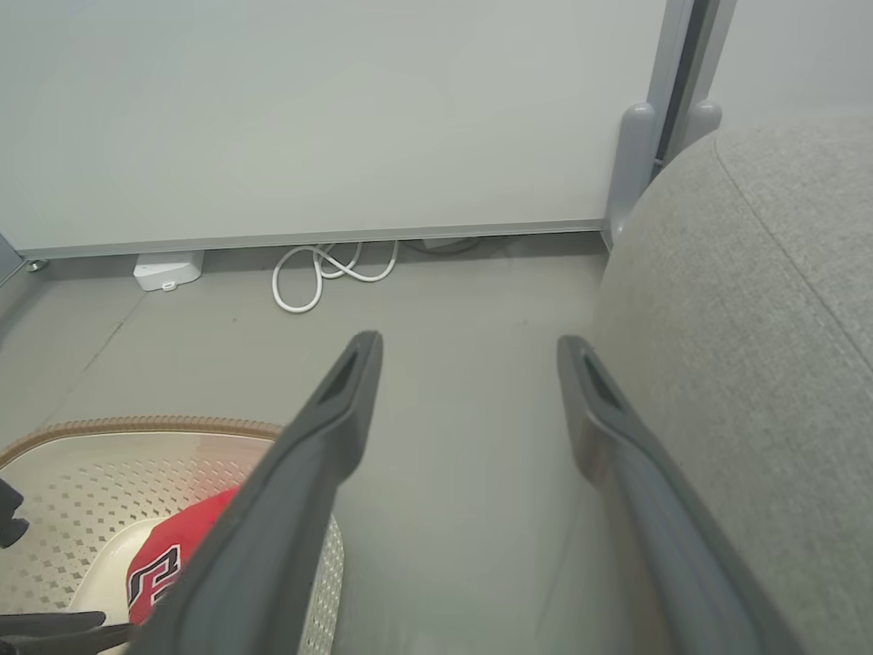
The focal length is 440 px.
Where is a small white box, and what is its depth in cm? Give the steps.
Pixel: (166, 269)
Endpoints: (133, 274), (201, 269)
Size in pixels = sqrt((201 - 133)^2 + (274 - 269)^2) = 68 px
True size: about 10.1 cm
Distance = focal length * true size / size in pixels = 440 * 10.1 / 68 = 65.4 cm
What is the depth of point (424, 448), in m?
0.498
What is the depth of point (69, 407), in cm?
55.5
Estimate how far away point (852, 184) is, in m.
0.189
